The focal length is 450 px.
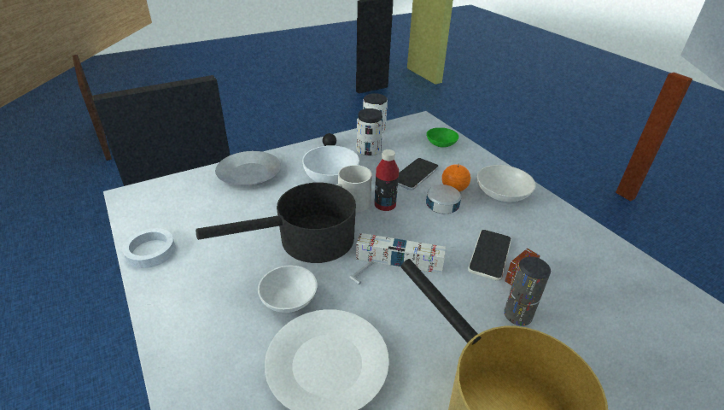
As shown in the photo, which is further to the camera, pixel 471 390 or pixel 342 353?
pixel 342 353

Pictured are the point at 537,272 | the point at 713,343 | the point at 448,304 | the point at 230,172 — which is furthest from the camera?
the point at 230,172

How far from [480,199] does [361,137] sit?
376 millimetres

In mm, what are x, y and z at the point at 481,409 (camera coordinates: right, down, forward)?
(188, 321, 709)

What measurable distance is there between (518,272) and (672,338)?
325 mm

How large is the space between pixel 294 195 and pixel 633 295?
740 millimetres

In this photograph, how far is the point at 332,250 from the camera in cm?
95.4

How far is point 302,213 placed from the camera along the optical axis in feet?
3.526

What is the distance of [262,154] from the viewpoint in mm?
1282

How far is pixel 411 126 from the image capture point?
1477 millimetres

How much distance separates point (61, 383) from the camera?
1.714 metres

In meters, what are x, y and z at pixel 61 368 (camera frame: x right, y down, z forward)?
(-1.174, 0.640, 1.765)

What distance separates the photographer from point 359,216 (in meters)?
1.095

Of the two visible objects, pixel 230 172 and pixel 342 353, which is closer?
pixel 342 353

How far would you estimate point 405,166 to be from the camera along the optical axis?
128.4cm

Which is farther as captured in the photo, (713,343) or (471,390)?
(713,343)

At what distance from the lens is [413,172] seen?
124.1 cm

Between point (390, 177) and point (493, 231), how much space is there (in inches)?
10.62

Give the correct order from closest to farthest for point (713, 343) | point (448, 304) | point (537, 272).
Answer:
1. point (448, 304)
2. point (537, 272)
3. point (713, 343)

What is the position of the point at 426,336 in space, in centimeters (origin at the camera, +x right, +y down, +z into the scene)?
(11.7, 23.9, 82.2)

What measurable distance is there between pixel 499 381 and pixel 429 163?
2.212ft

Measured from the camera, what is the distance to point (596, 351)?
2.637ft

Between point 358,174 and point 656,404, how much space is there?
746mm
